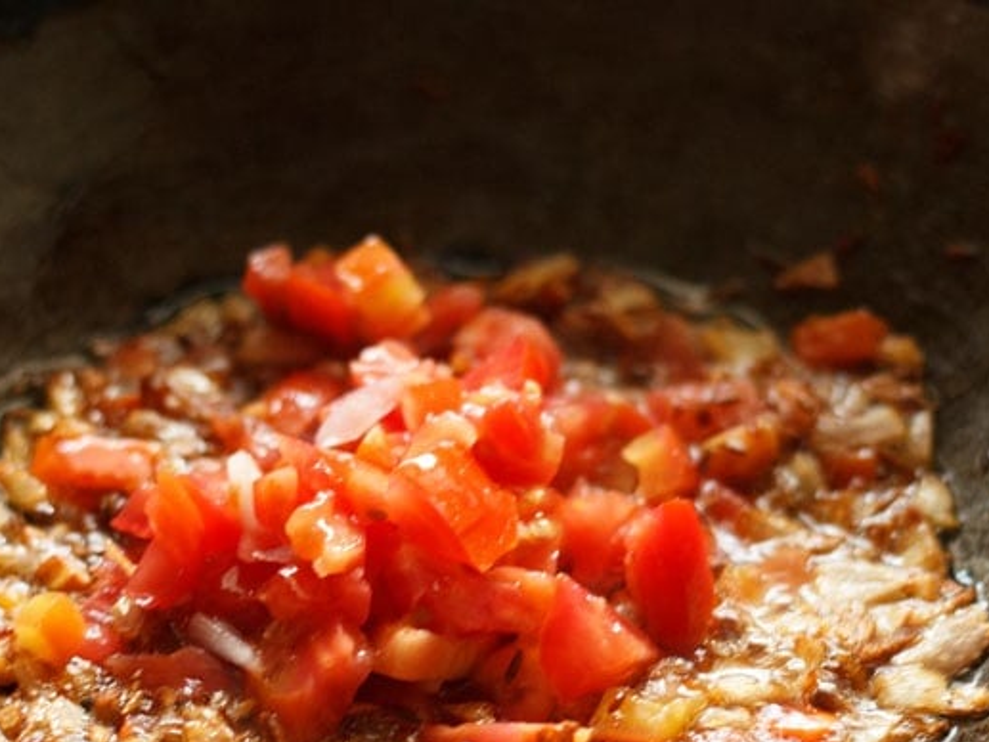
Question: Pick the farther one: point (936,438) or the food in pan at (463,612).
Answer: point (936,438)

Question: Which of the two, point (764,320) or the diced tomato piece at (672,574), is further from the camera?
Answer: point (764,320)

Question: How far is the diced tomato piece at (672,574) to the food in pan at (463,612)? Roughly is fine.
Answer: about 1 inch

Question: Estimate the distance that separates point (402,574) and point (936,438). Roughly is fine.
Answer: about 4 inches

